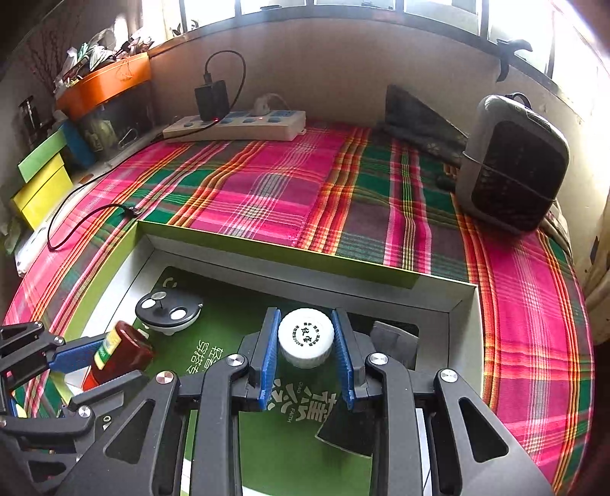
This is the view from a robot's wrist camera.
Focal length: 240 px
[request] Depth estimate for the white-capped bottle at pixel <305, 338>, please.
[reply] about 0.106 meters
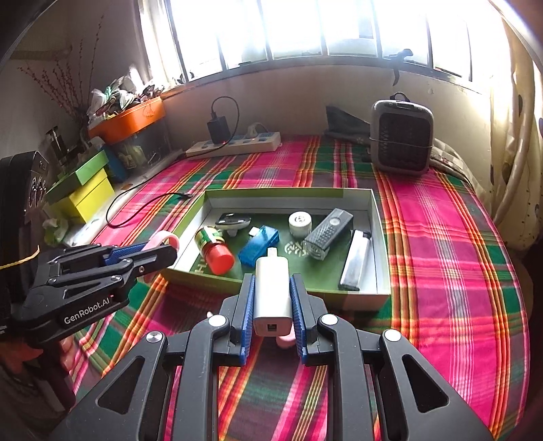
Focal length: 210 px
[request] Depth estimate for the green box at pixel <379, 295>, please.
[reply] about 0.144 meters
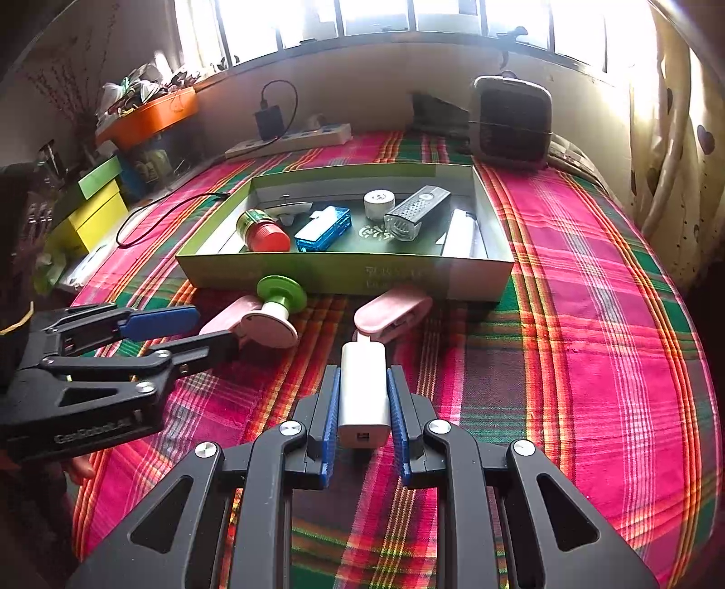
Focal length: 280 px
[request] Depth estimate for the plaid bedspread at pixel <589, 340>, please.
[reply] about 0.135 meters
